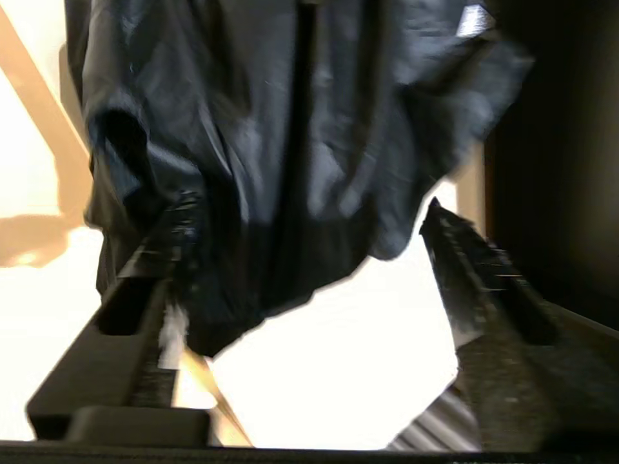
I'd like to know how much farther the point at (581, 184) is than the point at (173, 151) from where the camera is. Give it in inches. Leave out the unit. 10.7
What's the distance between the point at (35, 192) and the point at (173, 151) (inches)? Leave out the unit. 8.3
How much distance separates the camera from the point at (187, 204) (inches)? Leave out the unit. 4.7
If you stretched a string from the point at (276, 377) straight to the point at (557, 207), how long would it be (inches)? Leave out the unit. 12.5
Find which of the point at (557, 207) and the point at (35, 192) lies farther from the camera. point at (557, 207)
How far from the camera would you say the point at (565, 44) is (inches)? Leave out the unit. 13.3
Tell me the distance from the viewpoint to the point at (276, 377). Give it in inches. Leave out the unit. 11.8
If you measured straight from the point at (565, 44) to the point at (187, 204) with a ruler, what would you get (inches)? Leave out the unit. 13.7
